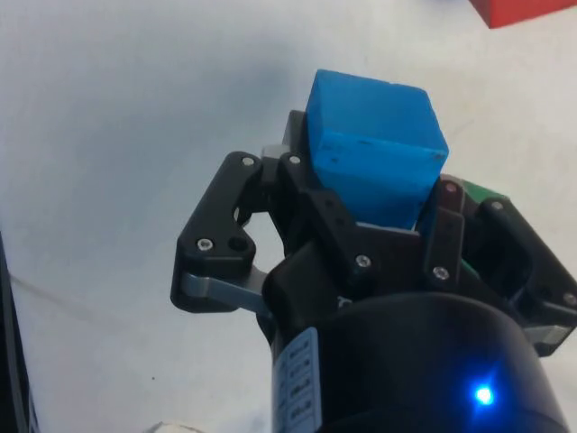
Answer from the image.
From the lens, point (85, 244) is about 17.0in away.
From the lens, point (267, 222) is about 16.4in away.
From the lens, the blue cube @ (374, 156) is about 7.0in away.
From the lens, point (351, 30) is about 12.4in away.
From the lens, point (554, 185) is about 15.4in away.
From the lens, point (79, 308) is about 19.1in away.
